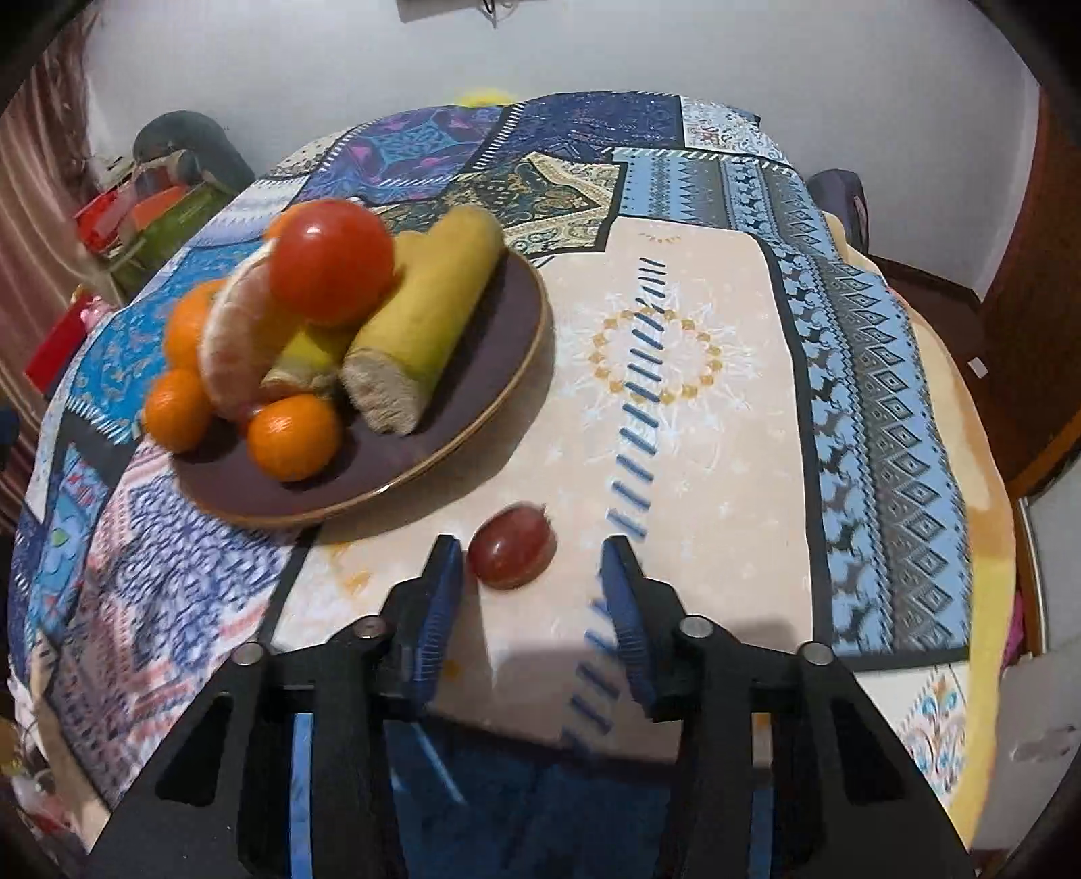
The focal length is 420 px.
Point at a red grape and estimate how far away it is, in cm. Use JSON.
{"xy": [511, 546], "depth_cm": 11.4}
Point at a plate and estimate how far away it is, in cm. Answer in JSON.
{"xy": [492, 352], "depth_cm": 15.5}
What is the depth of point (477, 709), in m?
0.10
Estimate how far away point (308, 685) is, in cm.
6.3
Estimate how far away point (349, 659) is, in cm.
6.7
